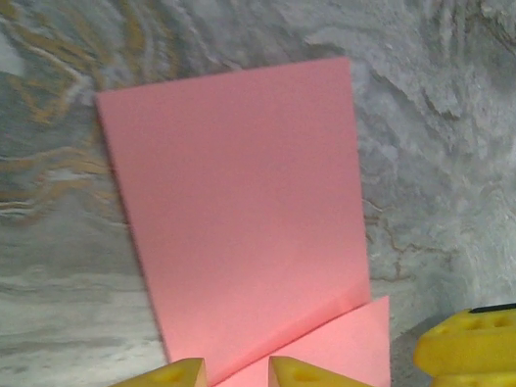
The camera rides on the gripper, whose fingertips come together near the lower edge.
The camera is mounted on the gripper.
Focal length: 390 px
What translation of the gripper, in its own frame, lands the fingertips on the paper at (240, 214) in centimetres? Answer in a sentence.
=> My fingers reach the paper at (240, 214) once I move 0.2 cm right, 1.9 cm up and 5.7 cm forward.
